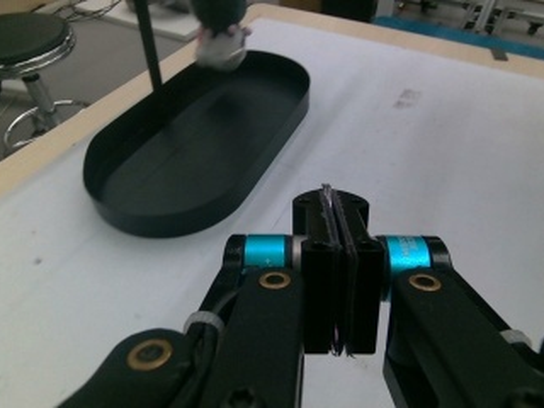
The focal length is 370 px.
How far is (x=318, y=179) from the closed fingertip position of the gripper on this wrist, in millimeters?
250

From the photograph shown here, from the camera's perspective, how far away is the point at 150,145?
1.296 feet

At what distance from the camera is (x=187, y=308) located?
0.269 m

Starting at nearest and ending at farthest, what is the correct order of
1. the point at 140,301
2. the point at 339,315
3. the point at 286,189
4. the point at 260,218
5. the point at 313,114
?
1. the point at 339,315
2. the point at 140,301
3. the point at 260,218
4. the point at 286,189
5. the point at 313,114

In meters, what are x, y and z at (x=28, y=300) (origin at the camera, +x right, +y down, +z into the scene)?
(-0.178, 0.070, 0.277)

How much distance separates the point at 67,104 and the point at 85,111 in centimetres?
107.6

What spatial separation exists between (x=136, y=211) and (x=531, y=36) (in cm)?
247.0

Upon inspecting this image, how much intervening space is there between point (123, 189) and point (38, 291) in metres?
0.110

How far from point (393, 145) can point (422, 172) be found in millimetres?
48

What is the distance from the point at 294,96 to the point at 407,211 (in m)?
0.214

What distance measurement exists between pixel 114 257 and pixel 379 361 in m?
0.215

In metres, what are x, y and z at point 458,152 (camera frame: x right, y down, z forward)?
(0.200, -0.056, 0.384)

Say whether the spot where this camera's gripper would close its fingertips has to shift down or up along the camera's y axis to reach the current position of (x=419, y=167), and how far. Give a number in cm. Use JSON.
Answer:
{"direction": "up", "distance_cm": 4.5}

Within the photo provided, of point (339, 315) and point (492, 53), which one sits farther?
point (492, 53)

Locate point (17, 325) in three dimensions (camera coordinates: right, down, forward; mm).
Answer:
(-176, 85, 264)

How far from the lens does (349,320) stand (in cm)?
7.8

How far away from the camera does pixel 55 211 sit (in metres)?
0.336

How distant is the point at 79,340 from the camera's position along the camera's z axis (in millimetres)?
256

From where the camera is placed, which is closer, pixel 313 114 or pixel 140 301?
pixel 140 301

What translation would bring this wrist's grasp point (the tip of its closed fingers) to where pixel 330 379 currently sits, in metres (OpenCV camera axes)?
(0.022, 0.105, 0.120)

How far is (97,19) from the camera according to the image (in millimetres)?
2263

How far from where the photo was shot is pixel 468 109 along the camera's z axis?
1.440 ft

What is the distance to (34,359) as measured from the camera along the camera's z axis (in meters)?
0.248

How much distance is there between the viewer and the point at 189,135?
16.03 inches

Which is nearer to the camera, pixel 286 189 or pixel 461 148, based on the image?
pixel 286 189

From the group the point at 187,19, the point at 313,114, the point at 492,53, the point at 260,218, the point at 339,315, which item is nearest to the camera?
the point at 339,315

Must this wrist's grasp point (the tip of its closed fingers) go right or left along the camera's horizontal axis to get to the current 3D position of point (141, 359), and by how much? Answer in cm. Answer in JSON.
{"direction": "left", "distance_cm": 3.4}
